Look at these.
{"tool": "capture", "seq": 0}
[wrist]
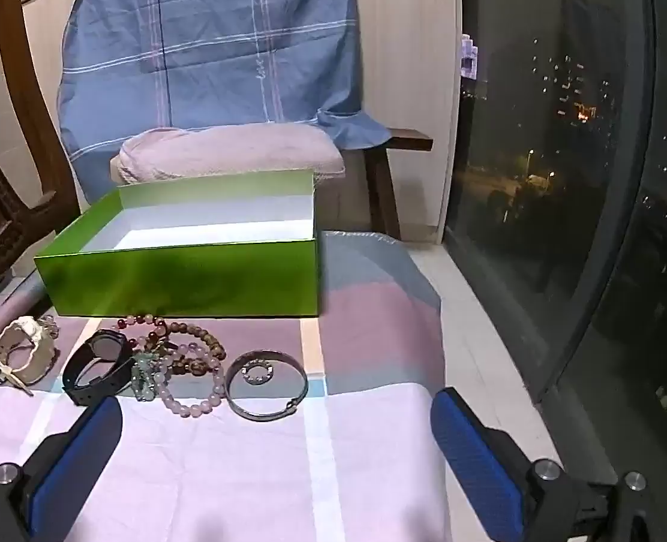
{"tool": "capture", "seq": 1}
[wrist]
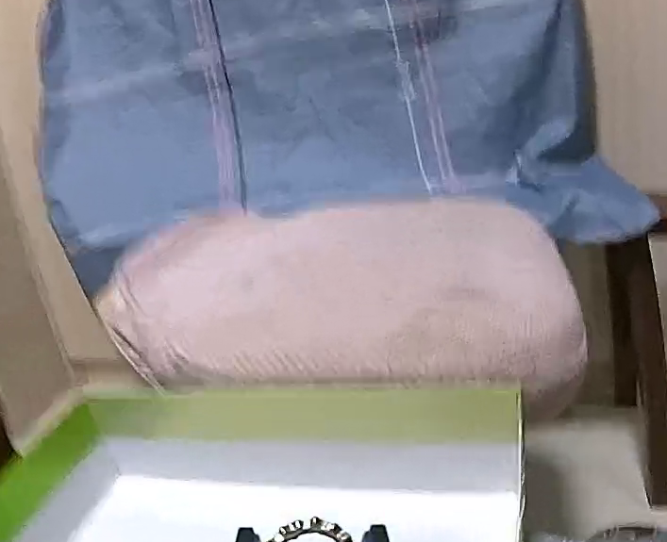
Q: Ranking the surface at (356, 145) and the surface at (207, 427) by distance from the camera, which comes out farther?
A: the surface at (356, 145)
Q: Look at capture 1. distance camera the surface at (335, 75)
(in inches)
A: 36.5 inches
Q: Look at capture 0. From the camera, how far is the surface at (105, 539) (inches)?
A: 5.2 inches
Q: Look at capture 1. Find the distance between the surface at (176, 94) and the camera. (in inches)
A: 38.0 inches
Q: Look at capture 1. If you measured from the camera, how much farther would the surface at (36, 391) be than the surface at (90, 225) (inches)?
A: 14.2 inches
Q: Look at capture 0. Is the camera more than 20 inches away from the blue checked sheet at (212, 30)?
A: yes
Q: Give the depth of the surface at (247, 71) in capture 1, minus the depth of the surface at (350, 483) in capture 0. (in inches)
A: 29.8 inches
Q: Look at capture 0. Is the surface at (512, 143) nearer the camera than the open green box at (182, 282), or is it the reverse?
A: the open green box at (182, 282)
